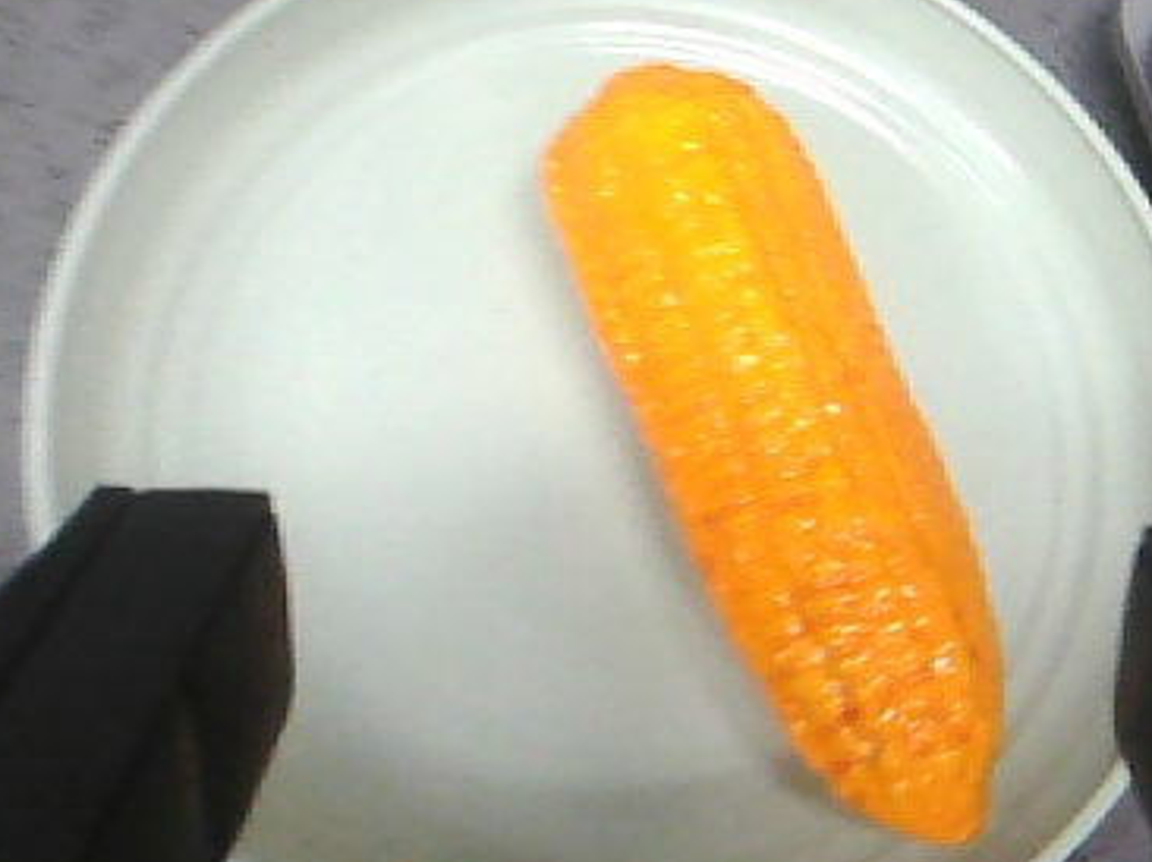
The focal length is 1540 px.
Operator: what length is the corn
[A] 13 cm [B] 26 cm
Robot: [A] 13 cm
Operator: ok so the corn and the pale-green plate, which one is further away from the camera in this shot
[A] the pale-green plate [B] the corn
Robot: [A] the pale-green plate
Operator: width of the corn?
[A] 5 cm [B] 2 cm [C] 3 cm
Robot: [A] 5 cm
